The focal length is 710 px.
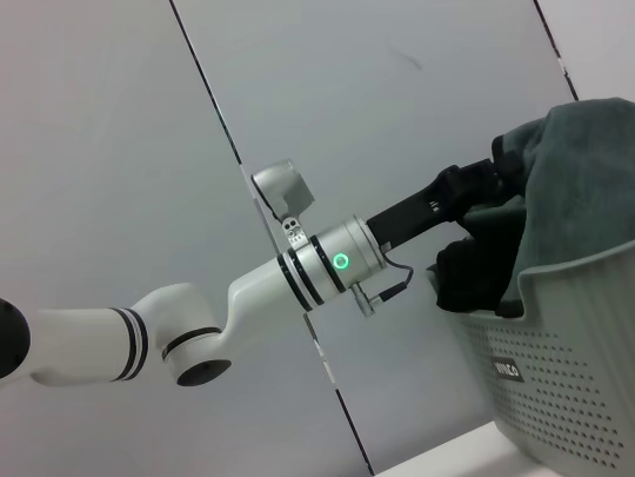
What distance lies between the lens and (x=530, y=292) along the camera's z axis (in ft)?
1.675

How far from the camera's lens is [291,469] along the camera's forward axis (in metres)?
0.785

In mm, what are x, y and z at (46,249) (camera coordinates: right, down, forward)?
(-289, 11, 759)

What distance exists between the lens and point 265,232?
0.792 m

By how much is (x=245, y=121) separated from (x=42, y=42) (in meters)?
0.232

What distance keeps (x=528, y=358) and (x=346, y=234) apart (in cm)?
17.4

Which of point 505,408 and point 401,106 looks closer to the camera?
point 505,408

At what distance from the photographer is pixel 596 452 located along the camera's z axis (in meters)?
0.527

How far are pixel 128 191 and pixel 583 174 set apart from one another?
46.8 cm

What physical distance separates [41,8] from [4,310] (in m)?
0.454

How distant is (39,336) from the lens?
45.9 centimetres

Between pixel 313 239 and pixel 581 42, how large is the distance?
0.450 metres

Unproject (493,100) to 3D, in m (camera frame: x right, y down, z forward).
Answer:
(0.205, -0.160, 0.834)

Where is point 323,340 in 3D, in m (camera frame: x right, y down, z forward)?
(0.007, 0.115, 0.799)

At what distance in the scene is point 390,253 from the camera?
814 millimetres

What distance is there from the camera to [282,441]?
78.5cm

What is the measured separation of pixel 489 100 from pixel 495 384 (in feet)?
1.122

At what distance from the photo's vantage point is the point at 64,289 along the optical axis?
75.9 cm

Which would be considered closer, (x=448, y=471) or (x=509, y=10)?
(x=448, y=471)

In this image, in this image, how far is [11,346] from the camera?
44.1 centimetres

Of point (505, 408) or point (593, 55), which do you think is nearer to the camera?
point (505, 408)
